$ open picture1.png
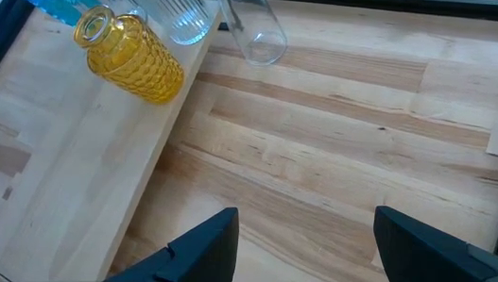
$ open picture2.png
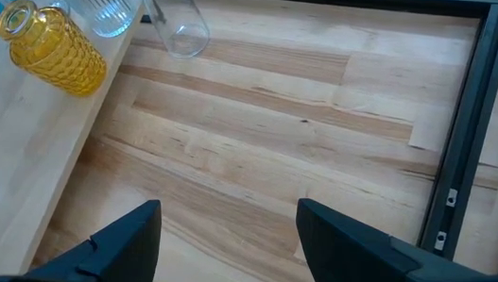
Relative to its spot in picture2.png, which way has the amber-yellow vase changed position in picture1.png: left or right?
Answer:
right
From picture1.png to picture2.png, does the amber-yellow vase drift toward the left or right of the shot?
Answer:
left
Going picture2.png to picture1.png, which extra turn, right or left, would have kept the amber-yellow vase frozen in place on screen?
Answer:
right
